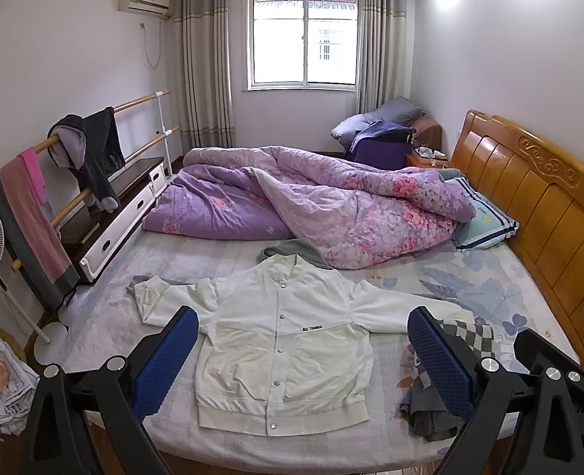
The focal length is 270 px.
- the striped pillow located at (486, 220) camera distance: 3.8 feet
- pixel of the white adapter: Not in this picture
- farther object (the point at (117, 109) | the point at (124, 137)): The point at (124, 137)
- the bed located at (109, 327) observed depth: 2.6 feet
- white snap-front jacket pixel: (277, 345)
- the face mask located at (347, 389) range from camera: Face mask not visible
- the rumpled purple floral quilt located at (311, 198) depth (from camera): 4.0 feet
